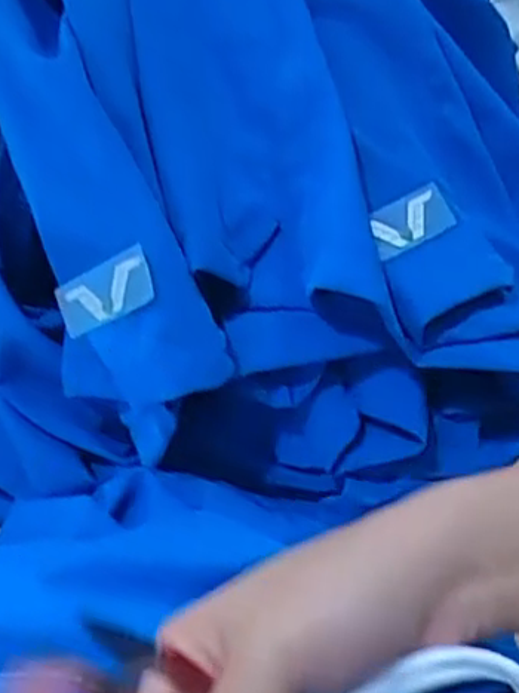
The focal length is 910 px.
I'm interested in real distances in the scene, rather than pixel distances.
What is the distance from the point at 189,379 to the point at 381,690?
0.191 meters

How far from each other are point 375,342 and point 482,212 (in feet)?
0.318

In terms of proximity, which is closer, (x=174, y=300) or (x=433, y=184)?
(x=174, y=300)

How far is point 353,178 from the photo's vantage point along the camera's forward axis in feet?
1.503

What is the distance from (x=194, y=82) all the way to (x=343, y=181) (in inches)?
3.32

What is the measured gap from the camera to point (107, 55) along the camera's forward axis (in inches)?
17.75

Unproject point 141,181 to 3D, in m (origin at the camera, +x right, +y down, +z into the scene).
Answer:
(-0.051, -0.071, 0.429)

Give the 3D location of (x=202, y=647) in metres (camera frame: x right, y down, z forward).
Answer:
(-0.017, 0.088, 0.259)

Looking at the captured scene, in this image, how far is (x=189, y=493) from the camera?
1.497 ft

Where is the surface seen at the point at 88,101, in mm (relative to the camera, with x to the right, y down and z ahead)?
(-74, -105, 433)

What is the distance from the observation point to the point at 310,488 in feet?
1.571

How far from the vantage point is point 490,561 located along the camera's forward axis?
27.1cm

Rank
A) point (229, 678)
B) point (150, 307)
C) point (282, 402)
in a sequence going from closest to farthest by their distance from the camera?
point (229, 678) → point (150, 307) → point (282, 402)

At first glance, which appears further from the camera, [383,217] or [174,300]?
[383,217]

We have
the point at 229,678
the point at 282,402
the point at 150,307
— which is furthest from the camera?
the point at 282,402

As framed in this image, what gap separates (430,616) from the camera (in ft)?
0.879

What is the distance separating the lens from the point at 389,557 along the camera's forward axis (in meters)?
0.265

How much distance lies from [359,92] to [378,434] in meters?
0.168

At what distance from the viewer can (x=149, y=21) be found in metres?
0.472

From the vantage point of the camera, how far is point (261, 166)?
460mm

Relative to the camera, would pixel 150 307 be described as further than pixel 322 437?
No

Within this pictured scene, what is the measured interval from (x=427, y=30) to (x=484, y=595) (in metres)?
0.321

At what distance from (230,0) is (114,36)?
60mm
